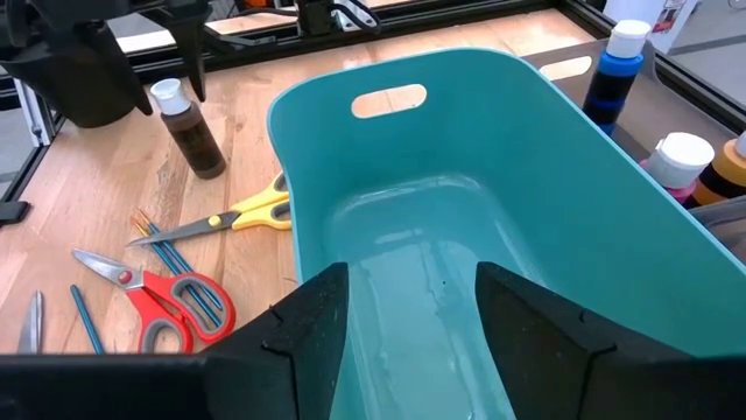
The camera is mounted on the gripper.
> Robot, how far are your fingertips from the teal bin @ (584, 222)?
[1] 17.4cm
[2] 32.1cm
1
> up/down in my cam frame to face the dark-blue bottle @ (613, 71)
[1] up
[2] down
1
> How much left-right adjustment before the fingers are lined up with the dark-blue bottle @ (613, 71)?
[1] 20.2cm right
[2] 20.2cm left
1
> Camera distance of the dark-blue bottle @ (613, 71)?
[1] 17.4cm
[2] 63.5cm
[3] 33.2cm
3
